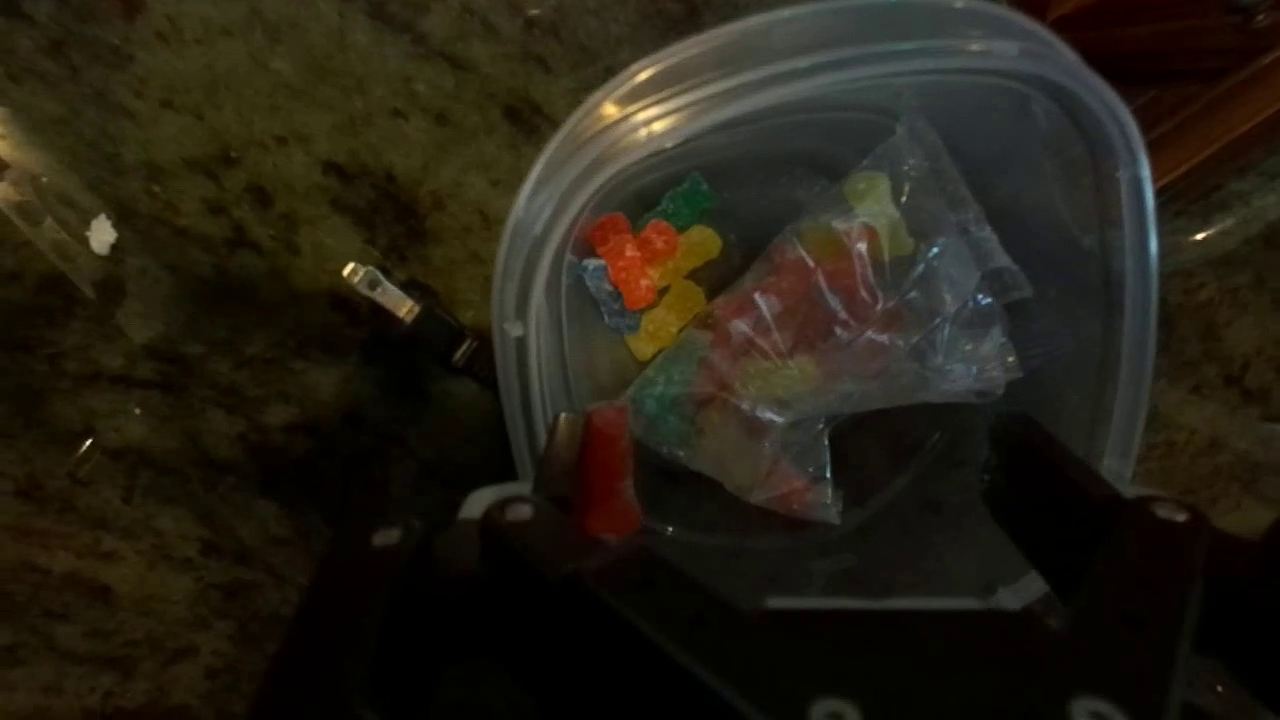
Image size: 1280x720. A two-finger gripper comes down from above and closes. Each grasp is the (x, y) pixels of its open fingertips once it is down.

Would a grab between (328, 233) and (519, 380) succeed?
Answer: Yes

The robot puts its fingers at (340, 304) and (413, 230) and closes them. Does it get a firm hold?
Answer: Yes

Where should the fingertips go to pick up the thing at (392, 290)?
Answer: [[330, 245], [518, 366]]

